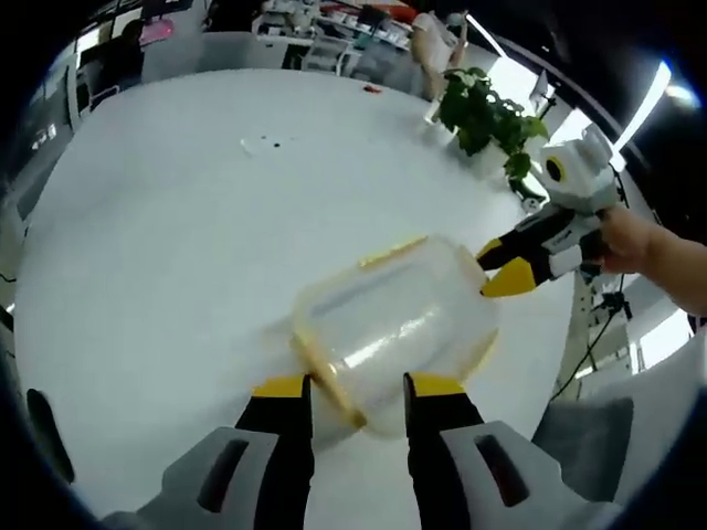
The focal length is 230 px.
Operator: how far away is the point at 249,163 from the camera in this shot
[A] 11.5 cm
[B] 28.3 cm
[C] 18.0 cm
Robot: B
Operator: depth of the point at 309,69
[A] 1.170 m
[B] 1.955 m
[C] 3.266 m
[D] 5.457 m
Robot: B
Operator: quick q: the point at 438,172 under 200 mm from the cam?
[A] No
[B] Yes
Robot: A
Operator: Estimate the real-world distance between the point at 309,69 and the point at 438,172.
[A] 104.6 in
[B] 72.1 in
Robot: A
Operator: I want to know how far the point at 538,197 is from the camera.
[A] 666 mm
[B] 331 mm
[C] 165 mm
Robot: A
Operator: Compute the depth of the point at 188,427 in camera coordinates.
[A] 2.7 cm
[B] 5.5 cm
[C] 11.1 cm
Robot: C
